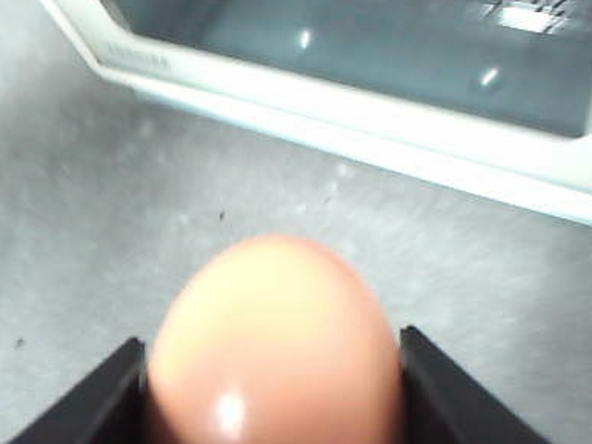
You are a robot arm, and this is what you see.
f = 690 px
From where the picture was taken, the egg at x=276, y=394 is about 9.0 cm away.
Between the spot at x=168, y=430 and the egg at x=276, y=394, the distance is 1.6 cm.
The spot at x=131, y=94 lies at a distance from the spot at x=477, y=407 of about 36.7 cm.
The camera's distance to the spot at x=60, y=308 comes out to 36.5 cm.
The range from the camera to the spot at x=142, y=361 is 10.9 cm.
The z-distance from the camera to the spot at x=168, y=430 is 9.5 cm.
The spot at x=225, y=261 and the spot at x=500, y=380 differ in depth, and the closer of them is the spot at x=225, y=261.
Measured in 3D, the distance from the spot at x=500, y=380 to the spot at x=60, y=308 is 22.1 cm.
